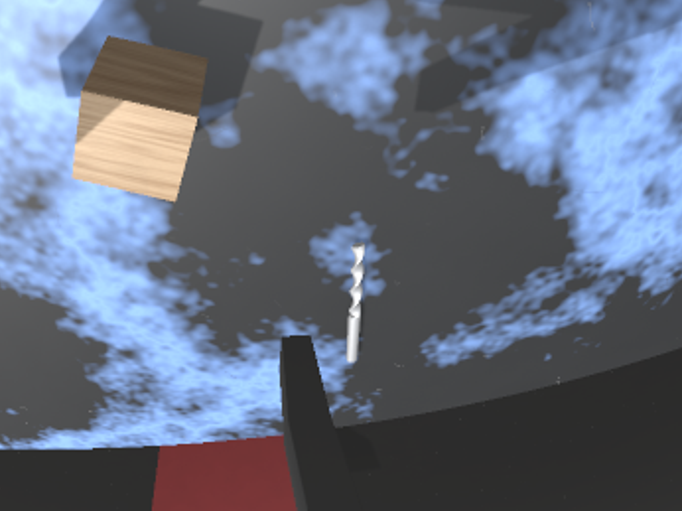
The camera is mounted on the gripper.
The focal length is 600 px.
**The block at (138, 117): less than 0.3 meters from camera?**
yes

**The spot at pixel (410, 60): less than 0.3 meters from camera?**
yes

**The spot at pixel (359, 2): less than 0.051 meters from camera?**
no

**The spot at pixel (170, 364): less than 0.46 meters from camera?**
yes

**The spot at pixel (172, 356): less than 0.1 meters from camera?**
no

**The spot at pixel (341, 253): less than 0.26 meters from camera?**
yes

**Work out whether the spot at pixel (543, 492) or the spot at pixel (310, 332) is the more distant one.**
the spot at pixel (543, 492)

